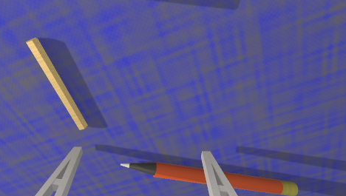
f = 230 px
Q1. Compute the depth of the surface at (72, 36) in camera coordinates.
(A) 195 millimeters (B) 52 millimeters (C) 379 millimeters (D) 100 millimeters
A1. (D)

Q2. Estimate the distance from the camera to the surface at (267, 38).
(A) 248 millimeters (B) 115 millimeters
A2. (B)

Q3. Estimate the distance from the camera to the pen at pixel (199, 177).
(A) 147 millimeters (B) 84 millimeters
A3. (A)

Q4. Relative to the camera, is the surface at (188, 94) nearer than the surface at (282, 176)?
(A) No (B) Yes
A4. (B)

